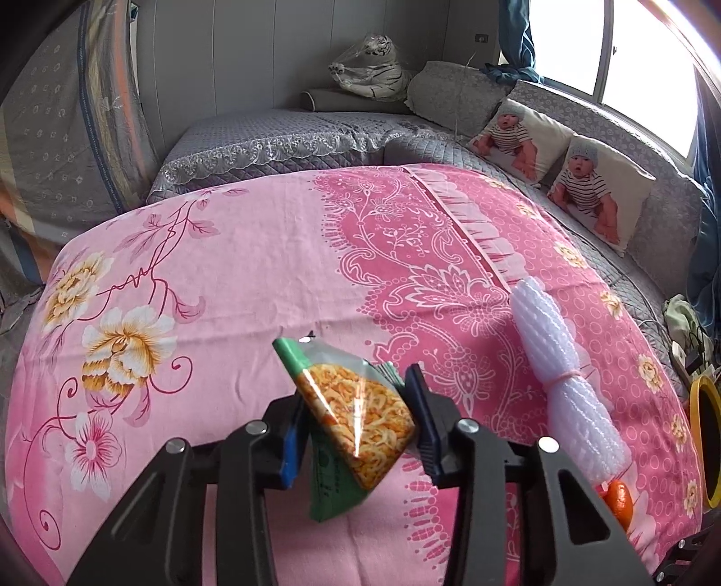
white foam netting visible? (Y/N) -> Y
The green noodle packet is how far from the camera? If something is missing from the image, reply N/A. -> About 89 millimetres
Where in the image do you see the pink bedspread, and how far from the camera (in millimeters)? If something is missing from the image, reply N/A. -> (225, 271), 200 millimetres
